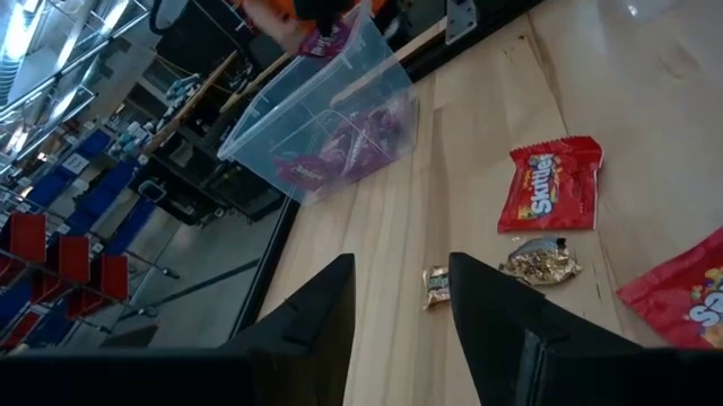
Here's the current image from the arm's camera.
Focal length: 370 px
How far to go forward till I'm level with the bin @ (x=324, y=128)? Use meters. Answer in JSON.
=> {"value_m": 0.359}
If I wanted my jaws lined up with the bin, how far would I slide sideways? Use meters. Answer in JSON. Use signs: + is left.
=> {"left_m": 0.059}
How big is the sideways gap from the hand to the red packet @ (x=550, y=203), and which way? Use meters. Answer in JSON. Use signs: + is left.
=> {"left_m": -0.125}
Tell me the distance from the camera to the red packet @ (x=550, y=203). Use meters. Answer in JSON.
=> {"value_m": 0.263}
